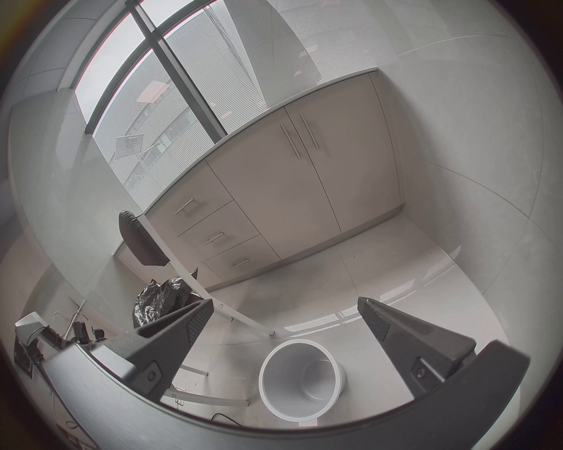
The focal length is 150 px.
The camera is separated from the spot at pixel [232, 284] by 111.5 centimetres.
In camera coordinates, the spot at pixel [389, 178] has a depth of 62.1 centimetres.
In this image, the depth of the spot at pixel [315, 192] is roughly 66.5 centimetres.
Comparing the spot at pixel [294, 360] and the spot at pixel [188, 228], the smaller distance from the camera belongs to the spot at pixel [294, 360].
